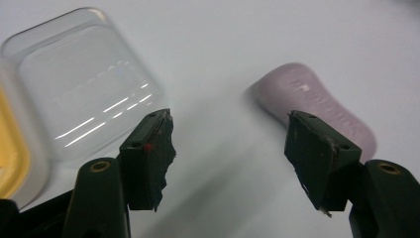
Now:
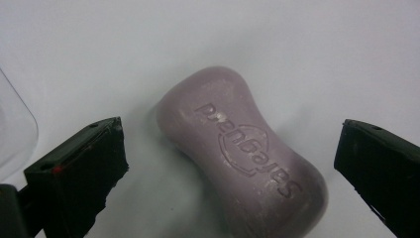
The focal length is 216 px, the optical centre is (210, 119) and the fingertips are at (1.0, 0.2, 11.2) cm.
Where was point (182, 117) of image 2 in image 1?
[280, 87]
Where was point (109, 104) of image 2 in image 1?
[217, 85]
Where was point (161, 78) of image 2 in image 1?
[250, 72]
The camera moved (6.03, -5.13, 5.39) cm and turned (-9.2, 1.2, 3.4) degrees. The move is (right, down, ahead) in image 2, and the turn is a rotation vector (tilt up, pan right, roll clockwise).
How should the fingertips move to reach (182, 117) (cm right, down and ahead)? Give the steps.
In image 1: (280, 87)
Lens distortion: small
With the camera's turn undone = (280, 87) rotated by (9.2, -1.2, -3.4) degrees = (275, 47)
Disparity in x = 275 - 182 = 93 px
Pixels from centre = 275 - 210 = 65 px
Depth = (focal length * move right - pixels from centre * move ahead) / disparity = (216 * 6.03 - 65 * 5.39) / 93 = (1302.48 - 350.35) / 93 = 952.13 / 93 = 10.2 cm
Right of the camera = (x - centre x) * depth / focal length = (182 - 210) * 10.2 / 216 = -1.3 cm
Down from the camera = (y - centre y) * depth / focal length = (117 - 119) * 10.2 / 216 = -0.1 cm
Offset = (right, down, depth) - fingertips = (-1.3, -0.1, 10.2) - (1.0, 0.2, 11.2) = (-2.3, -0.3, -1.0) cm
Between the fingers? maybe
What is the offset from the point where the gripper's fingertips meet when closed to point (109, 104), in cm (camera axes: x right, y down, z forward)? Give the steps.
In image 1: (217, 85)
Lens distortion: small
With the camera's turn undone = (217, 85) rotated by (9.2, -1.2, -3.4) degrees = (209, 48)
Disparity in x = 209 - 109 = 100 px
Pixels from centre = 209 - 210 = -1 px
Depth = (focal length * move right - pixels from centre * move ahead) / disparity = (216 * 6.03 - (-1) * 5.39) / 100 = (1302.48 - (-5.39)) / 100 = 1307.87 / 100 = 13.1 cm
Right of the camera = (x - centre x) * depth / focal length = (109 - 210) * 13.1 / 216 = -6.1 cm
Down from the camera = (y - centre y) * depth / focal length = (104 - 119) * 13.1 / 216 = -0.9 cm
Offset = (right, down, depth) - fingertips = (-6.1, -0.9, 13.1) - (1.0, 0.2, 11.2) = (-7.1, -1.1, 1.9) cm
Between the fingers? no
